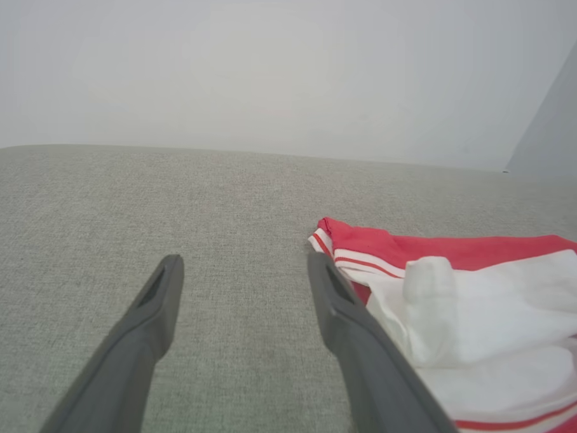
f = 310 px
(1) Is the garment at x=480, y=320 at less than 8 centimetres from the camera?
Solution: No.
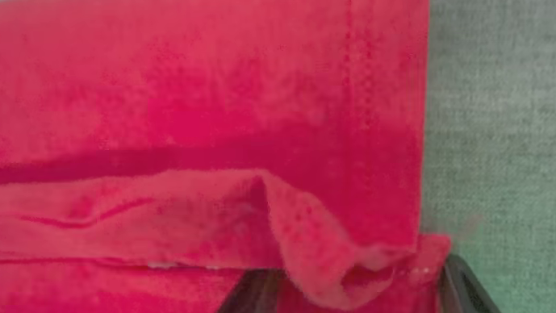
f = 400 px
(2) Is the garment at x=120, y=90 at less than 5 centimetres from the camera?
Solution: No.
